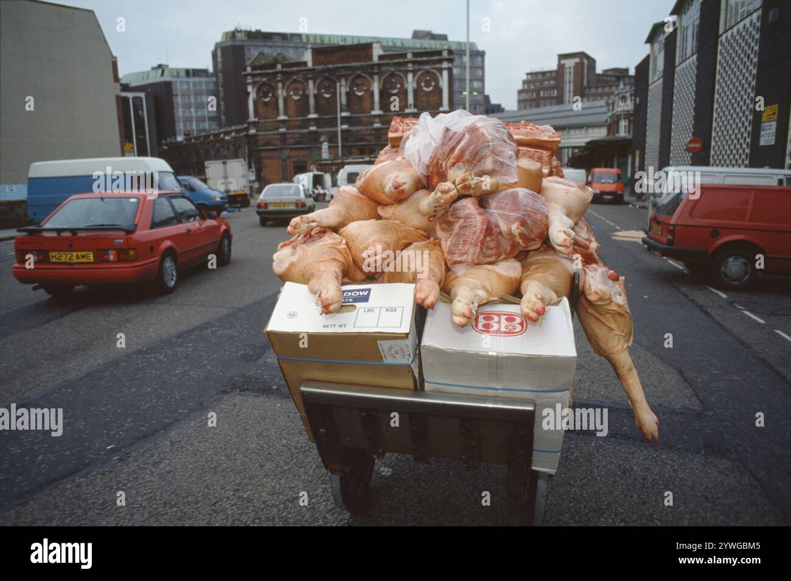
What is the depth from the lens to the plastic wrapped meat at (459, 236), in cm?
264.6
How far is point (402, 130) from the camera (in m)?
3.492
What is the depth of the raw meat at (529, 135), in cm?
328.3
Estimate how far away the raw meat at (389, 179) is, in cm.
302.3
